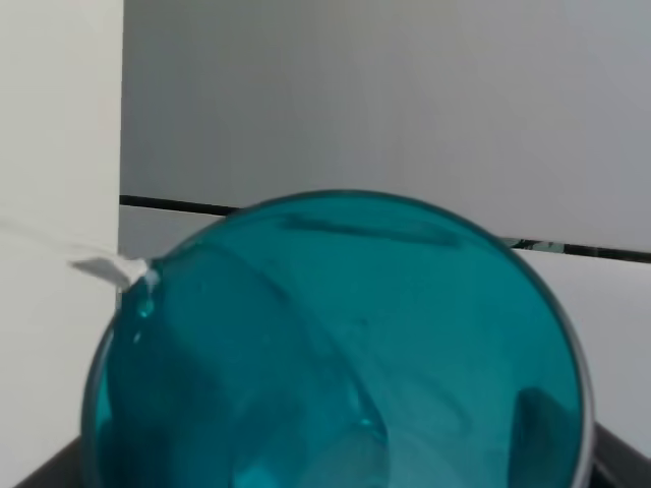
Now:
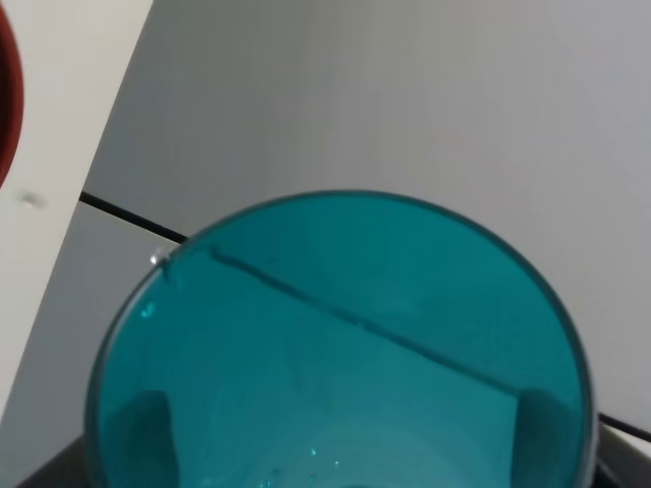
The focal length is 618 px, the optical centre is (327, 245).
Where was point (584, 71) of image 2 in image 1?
out of view
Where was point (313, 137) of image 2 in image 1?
[344, 64]
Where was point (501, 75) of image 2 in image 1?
out of view
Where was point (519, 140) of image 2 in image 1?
out of view
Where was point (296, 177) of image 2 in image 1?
[338, 112]
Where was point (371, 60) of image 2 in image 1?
out of view
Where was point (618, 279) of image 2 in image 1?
out of view
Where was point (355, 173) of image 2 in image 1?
[399, 87]
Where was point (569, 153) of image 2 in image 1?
out of view
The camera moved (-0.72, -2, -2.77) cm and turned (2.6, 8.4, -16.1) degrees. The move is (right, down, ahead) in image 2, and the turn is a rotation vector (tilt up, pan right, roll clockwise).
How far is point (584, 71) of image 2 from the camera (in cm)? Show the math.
Same point in image 1: out of view, so can't triangulate
Estimated depth ≈ 33.2 cm
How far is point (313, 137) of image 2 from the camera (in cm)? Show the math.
Same point in image 1: (344, 64)
Lens distortion: small
With the camera's turn undone = (344, 64) rotated by (-2.6, -8.4, 16.1) degrees = (300, 93)
Disparity in y = 93 - 137 = -44 px
Pixels from centre = 93 - 245 = -152 px
Depth = (focal length · move down - pixels from centre · move ahead) / disparity = (618 · (-2) - (-152) · (-2.77)) / (-44) = (-1236 - 421.04) / (-44) = -1657.04 / (-44) = 37.7 cm
